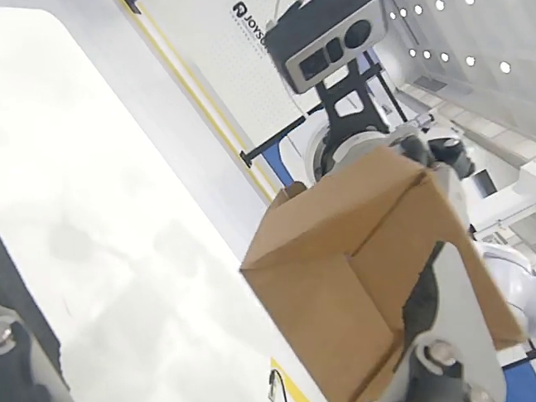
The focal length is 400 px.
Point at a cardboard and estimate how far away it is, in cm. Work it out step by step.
Pixel: (337, 254)
Edges: (281, 332), (466, 231)
Apparent span = √((466 - 281)² + (332 - 231)²) = 211 px
Physical span ≈ 8.1 cm
Depth = focal length · physical span / apparent span = 400 · 8.1 / 211 = 15.4 cm
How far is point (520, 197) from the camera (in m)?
5.19
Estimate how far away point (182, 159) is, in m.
2.28
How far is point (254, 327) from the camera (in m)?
0.61
